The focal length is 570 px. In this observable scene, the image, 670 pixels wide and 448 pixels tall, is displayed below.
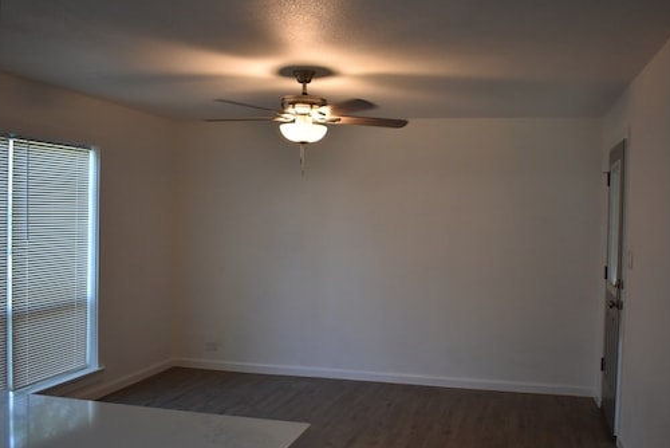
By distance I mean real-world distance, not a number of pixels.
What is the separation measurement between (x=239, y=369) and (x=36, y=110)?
3050 millimetres

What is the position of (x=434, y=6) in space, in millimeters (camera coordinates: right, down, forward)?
(429, -930, 2451)

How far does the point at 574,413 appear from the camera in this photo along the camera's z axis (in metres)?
4.55

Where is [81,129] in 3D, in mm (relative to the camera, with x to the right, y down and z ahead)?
(-2011, -747, 4673)

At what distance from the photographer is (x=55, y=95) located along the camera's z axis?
4445 mm

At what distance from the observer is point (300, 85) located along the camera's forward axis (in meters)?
4.13

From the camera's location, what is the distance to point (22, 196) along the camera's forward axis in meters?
4.19

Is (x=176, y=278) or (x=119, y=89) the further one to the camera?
(x=176, y=278)

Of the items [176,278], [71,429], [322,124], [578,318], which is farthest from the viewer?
[176,278]

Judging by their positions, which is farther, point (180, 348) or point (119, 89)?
point (180, 348)

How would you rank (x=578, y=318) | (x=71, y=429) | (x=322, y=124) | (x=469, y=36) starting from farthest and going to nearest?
(x=578, y=318)
(x=322, y=124)
(x=469, y=36)
(x=71, y=429)

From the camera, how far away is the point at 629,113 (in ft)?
12.2

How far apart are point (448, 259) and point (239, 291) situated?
85.0 inches

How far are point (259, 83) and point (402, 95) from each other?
106cm

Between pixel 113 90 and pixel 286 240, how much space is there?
2114 millimetres

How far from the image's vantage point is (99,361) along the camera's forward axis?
496 cm

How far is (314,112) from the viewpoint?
11.9 feet

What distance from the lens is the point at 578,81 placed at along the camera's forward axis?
367 centimetres

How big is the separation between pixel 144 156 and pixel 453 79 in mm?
3125

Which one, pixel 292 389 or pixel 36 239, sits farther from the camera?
pixel 292 389

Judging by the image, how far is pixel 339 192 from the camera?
5.59m

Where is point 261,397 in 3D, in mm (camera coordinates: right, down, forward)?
(-643, 1537, 5045)

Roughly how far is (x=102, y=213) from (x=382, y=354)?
2.83m
